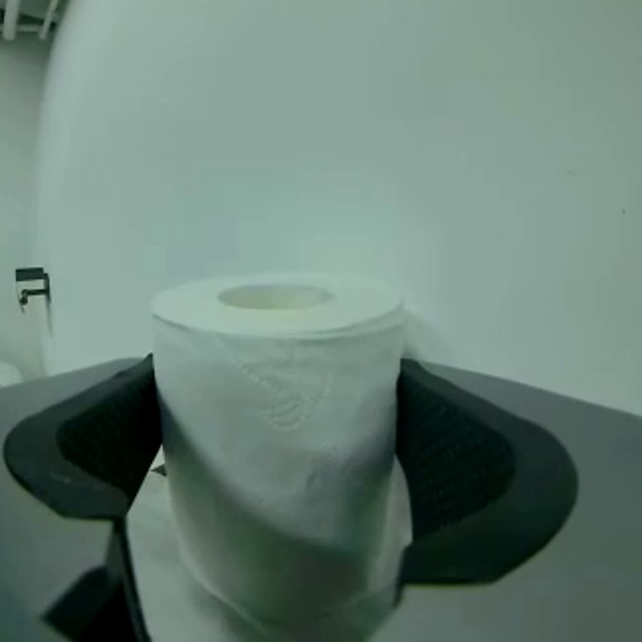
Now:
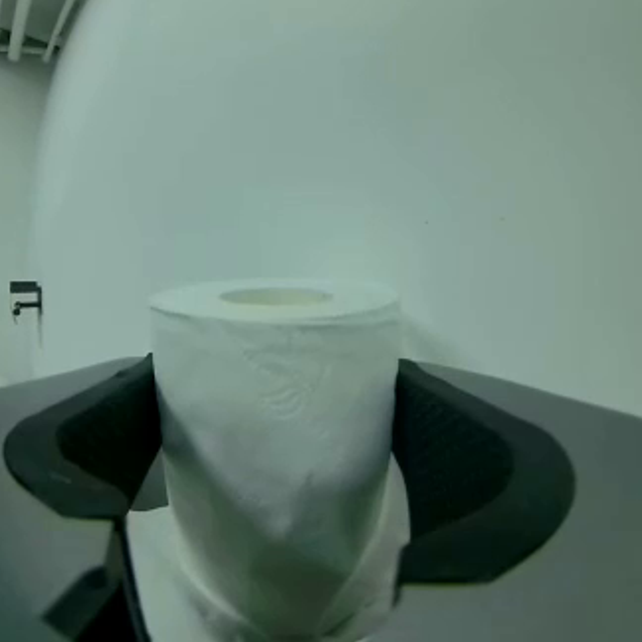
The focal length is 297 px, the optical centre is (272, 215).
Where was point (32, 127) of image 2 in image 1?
[31, 109]
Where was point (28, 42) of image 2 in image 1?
[23, 20]
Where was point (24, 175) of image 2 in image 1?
[25, 158]
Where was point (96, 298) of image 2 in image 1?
[110, 291]
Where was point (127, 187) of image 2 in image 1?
[144, 166]
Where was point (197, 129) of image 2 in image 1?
[237, 93]
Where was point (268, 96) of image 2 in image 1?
[345, 48]
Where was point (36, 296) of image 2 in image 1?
[43, 282]
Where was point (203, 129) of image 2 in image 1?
[246, 93]
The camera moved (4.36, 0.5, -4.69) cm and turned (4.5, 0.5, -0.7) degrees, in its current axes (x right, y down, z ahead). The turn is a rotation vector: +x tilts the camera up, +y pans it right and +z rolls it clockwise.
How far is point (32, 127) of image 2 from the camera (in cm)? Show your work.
In image 1: (31, 109)
Lens distortion: too large to triangulate
Estimated depth ≈ 177.9 cm
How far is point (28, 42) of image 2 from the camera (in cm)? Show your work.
In image 1: (23, 20)
Lens distortion: too large to triangulate
Estimated depth ≈ 164.4 cm
